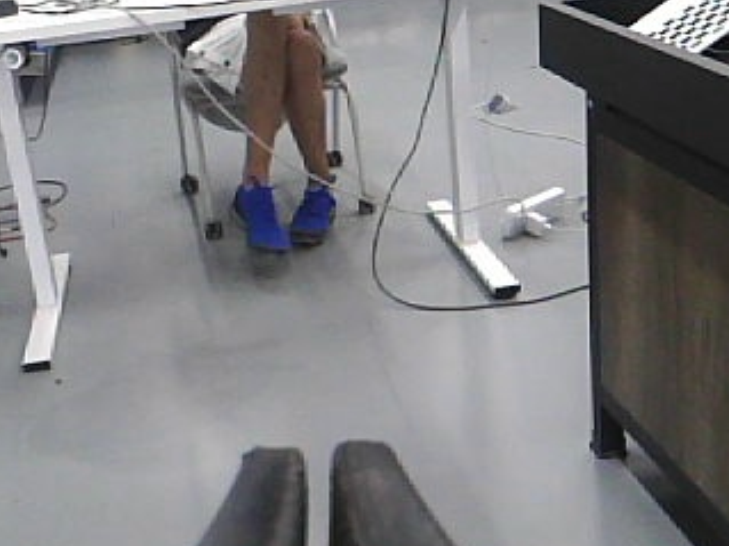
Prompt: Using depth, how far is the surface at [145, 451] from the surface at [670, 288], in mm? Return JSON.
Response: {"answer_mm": 1034}

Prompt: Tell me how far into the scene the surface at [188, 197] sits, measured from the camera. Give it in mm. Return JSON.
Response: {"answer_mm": 3592}

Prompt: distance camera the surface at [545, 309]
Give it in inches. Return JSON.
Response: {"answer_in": 100.3}

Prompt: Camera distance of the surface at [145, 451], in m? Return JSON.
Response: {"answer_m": 2.105}

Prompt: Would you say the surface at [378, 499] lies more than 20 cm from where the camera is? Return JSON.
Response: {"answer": false}

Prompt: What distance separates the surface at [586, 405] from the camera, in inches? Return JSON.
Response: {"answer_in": 83.9}

